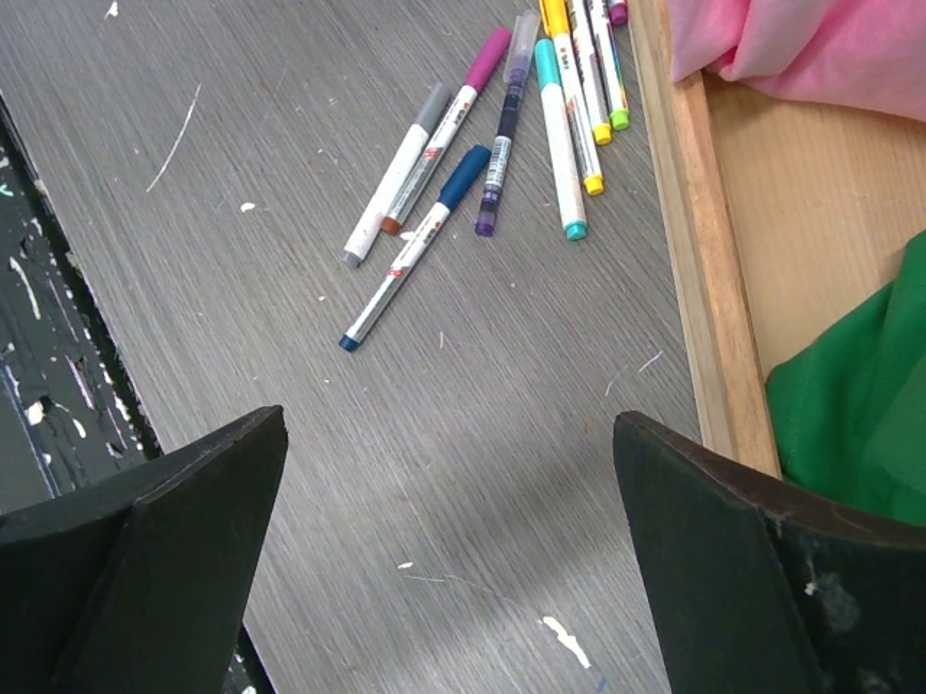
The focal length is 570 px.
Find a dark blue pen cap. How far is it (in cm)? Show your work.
Position in the image: (478, 158)
Opposite edges: (444, 204), (484, 147)
Span in the image = sqrt((484 - 444)**2 + (204 - 147)**2) = 70 px
Physical span ~ 4.1 cm
Distance from the camera = focal length * physical span / span in the image = 570 * 4.1 / 70 = 33.4 cm
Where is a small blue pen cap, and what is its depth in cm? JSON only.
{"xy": [544, 54], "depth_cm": 33.1}
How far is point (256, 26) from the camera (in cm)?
37.4
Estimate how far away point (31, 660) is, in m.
0.06
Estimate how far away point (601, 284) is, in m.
0.32
